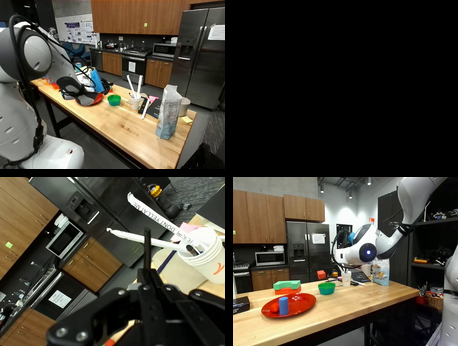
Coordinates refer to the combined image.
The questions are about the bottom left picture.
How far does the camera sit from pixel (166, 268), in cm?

54.3 centimeters

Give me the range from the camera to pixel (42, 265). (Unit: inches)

117.8 inches

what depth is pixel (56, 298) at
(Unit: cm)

279.2 centimeters

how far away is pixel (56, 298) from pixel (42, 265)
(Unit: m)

0.639 meters

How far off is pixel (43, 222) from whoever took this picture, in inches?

101.3 inches

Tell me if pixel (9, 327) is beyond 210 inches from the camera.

no

